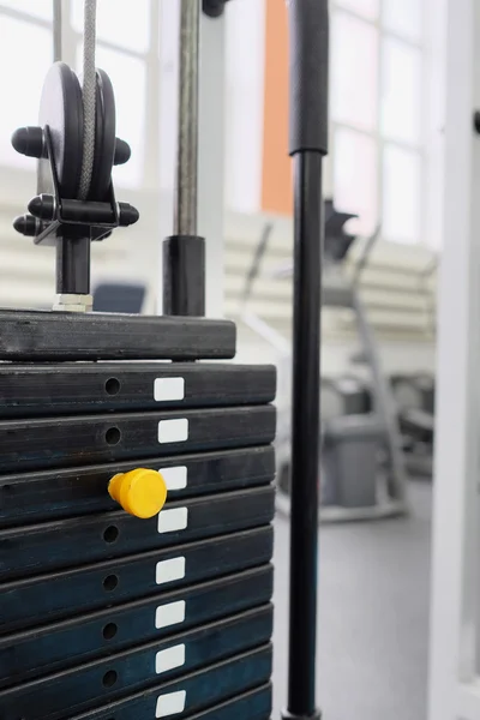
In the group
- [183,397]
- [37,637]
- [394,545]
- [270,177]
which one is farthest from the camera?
[270,177]

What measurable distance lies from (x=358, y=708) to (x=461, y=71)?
103cm

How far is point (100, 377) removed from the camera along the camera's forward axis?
448 mm

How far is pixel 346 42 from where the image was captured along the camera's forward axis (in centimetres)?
450

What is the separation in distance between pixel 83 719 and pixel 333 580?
4.74 feet

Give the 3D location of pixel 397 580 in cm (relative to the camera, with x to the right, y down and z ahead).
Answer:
(46, 64, 181)

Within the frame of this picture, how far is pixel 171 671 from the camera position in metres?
0.50

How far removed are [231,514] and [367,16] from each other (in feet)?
15.9

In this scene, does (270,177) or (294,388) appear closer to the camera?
(294,388)

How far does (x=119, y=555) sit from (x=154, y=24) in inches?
128

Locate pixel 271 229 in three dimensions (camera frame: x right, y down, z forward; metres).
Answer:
(0.17, -0.69, 3.32)

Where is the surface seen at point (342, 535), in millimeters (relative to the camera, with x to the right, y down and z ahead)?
(377, 645, 2287)

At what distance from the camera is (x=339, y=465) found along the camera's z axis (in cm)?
258

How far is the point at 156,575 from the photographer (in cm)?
49

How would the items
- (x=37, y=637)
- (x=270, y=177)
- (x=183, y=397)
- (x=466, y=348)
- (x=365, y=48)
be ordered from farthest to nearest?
(x=365, y=48)
(x=270, y=177)
(x=466, y=348)
(x=183, y=397)
(x=37, y=637)

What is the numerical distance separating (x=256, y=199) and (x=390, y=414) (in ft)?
5.49

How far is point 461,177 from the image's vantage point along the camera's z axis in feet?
2.62

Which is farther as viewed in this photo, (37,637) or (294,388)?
(294,388)

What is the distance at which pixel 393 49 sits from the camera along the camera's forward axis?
484cm

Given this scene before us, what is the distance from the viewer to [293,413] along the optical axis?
58 centimetres

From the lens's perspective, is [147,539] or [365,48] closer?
[147,539]

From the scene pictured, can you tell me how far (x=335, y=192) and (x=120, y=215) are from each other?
154 inches

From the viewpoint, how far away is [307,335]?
571 mm
